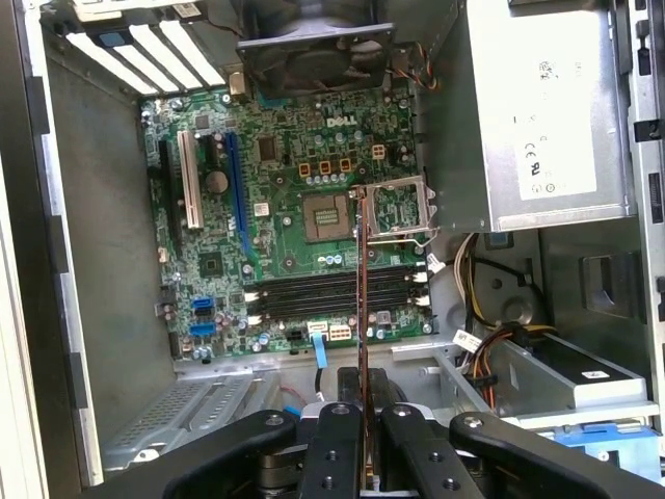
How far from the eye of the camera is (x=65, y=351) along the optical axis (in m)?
0.226

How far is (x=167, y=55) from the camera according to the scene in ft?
0.983

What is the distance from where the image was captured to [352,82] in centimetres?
30.7

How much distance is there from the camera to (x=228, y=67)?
33.1 cm

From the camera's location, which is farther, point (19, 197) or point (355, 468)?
point (19, 197)

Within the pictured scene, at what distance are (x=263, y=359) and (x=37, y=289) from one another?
0.210 metres

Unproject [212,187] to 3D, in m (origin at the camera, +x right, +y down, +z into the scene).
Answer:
(-0.108, -0.060, 0.368)

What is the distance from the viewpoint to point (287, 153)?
37.0 centimetres

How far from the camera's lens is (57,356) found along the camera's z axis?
22.3 cm

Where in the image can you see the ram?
(362, 301)

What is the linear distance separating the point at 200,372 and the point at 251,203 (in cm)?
16.9

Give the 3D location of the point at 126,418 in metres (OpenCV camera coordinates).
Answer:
(-0.153, 0.121, 0.301)

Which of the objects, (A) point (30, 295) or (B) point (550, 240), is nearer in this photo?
(A) point (30, 295)

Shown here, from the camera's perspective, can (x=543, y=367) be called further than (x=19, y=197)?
Yes

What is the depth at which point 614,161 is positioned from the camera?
22.6 centimetres

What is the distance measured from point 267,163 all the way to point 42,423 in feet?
0.819

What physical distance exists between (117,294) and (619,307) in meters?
0.338

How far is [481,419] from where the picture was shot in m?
0.108
